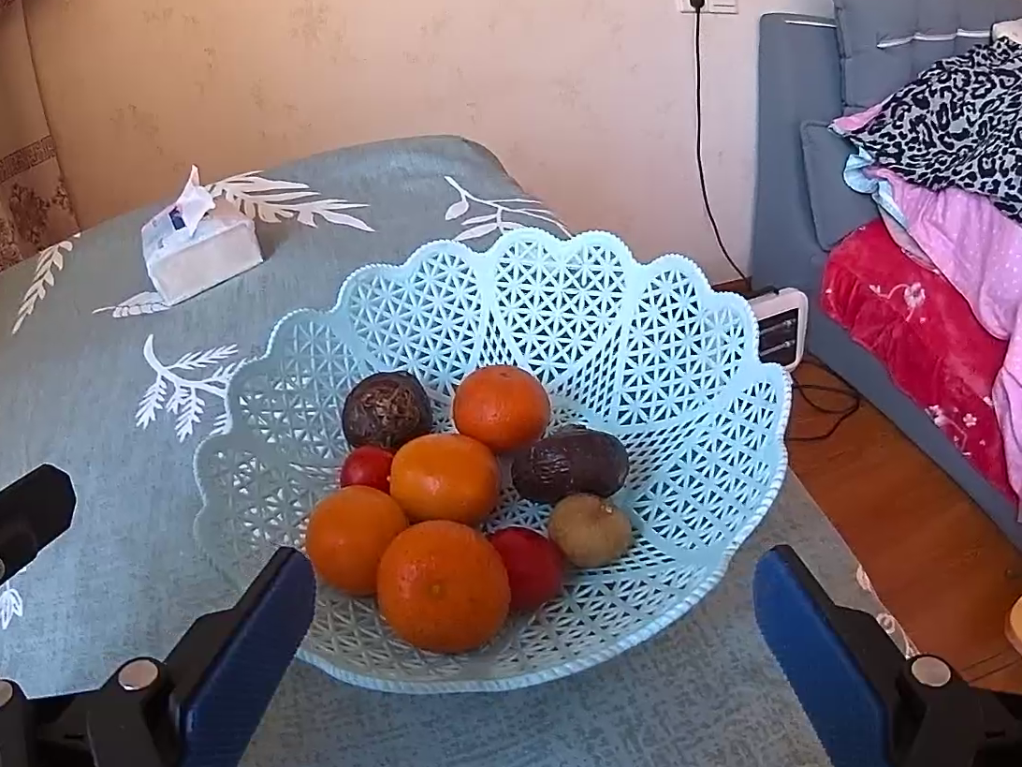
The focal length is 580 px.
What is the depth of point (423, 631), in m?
0.149
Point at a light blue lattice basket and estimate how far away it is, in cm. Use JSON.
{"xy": [636, 350], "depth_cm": 25.3}
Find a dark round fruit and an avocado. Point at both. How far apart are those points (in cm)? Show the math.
Dark round fruit: at (386, 409), depth: about 23.9 cm
Avocado: at (563, 464), depth: about 19.4 cm
Difference across the image: about 7.4 cm
Depth difference = 23.9 - 19.4 = 4.5 cm
Straight-line distance = sqrt(difference across the image^2 + depth difference^2) = sqrt(7.4^2 + 4.5^2) = 8.7 cm
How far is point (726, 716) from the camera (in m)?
0.142
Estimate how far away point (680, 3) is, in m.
1.119
